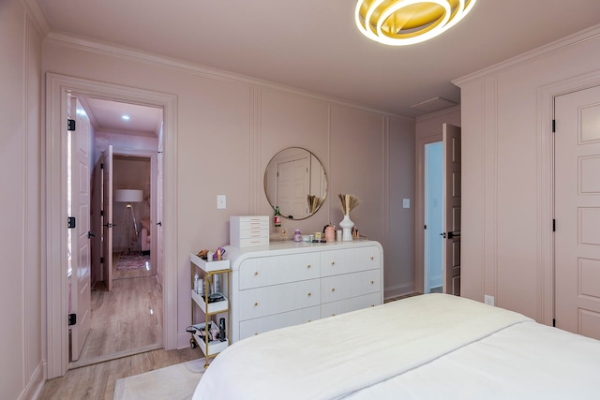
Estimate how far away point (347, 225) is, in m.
3.13
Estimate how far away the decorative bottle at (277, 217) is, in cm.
311.7
